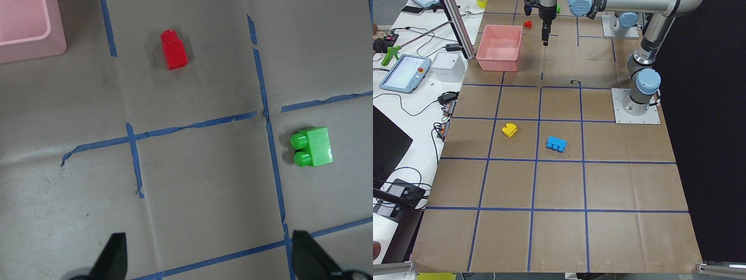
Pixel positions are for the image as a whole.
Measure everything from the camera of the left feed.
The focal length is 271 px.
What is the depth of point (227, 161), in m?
0.476
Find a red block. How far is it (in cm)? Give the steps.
Pixel: (174, 49)
Endpoints: (167, 29), (179, 68)
Apparent span = sqrt((179 - 167)^2 + (68 - 29)^2) = 41 px
Actual span ≈ 6.2 cm
Distance from the camera = focal length * actual span / apparent span = 271 * 6.2 / 41 = 41.0 cm
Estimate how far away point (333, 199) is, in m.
0.509
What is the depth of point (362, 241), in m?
0.522
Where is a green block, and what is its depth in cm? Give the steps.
Pixel: (313, 148)
Endpoints: (308, 129), (315, 166)
Apparent span = sqrt((315 - 308)^2 + (166 - 129)^2) = 38 px
Actual span ≈ 6.4 cm
Distance from the camera = focal length * actual span / apparent span = 271 * 6.4 / 38 = 45.6 cm
